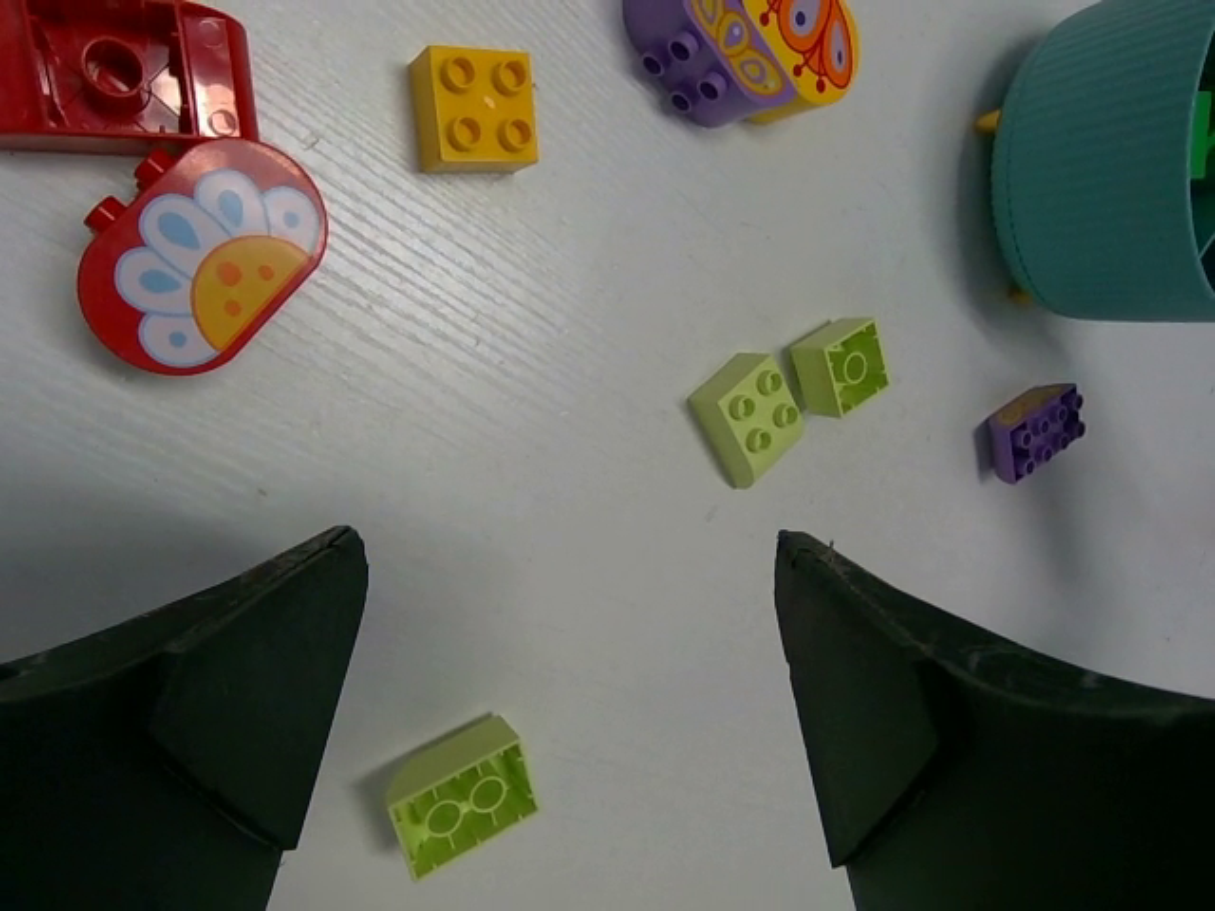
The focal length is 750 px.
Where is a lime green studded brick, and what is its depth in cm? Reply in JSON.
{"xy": [462, 788], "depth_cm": 25.0}
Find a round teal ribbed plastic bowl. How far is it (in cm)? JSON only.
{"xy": [1090, 162], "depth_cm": 29.8}
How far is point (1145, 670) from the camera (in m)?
0.537
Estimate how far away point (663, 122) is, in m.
0.269
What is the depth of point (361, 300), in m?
0.227
